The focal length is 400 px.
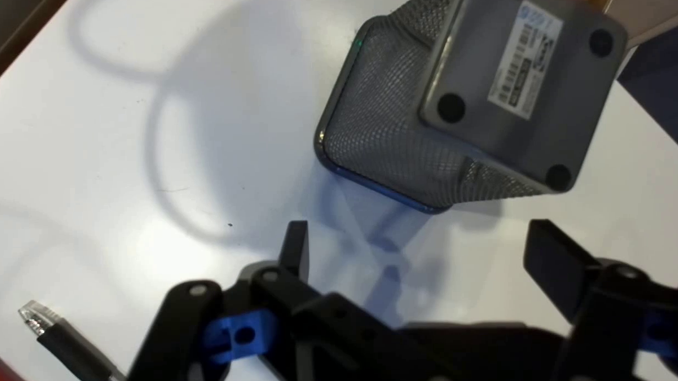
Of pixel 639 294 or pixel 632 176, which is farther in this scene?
pixel 632 176

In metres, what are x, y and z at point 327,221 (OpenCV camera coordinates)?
(-0.007, 0.019, 0.239)

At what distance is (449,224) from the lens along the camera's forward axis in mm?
259

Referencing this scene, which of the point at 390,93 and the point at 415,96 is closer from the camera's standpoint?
the point at 415,96

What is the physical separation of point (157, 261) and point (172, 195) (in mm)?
37

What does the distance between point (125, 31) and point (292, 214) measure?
5.13 inches

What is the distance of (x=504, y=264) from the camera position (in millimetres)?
270

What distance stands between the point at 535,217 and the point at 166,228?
234 millimetres

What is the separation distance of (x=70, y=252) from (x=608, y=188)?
0.343m

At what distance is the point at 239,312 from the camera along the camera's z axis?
0.364 ft

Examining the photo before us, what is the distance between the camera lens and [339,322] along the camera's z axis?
0.088m

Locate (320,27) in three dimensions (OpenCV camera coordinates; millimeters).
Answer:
(-11, -95, 235)

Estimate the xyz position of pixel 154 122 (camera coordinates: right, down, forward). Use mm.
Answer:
(-98, -36, 216)

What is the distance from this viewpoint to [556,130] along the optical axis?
14.3 centimetres

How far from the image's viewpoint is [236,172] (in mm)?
226

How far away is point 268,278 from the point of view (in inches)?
4.48

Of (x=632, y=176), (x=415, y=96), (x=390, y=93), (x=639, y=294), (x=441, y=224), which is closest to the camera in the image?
(x=639, y=294)

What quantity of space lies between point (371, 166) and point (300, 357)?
0.424 feet

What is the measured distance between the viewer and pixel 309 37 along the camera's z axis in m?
0.233

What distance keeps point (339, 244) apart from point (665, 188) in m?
0.253

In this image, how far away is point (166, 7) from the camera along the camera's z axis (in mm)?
215

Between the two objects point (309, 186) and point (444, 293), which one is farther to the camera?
point (444, 293)

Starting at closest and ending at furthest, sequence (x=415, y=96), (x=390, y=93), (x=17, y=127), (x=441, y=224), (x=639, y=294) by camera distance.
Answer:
(x=639, y=294)
(x=415, y=96)
(x=390, y=93)
(x=17, y=127)
(x=441, y=224)
